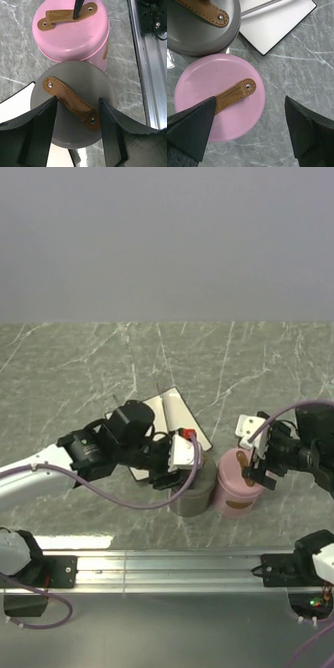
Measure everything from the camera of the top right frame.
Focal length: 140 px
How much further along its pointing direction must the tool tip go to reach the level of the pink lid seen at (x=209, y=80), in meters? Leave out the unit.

0.018

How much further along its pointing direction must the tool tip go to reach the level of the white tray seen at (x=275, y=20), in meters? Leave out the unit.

0.256

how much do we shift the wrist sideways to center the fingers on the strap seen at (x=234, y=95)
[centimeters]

left by 1.6

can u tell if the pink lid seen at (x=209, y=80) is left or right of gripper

left

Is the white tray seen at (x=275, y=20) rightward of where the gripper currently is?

yes

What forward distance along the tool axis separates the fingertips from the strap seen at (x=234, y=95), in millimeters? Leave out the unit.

5

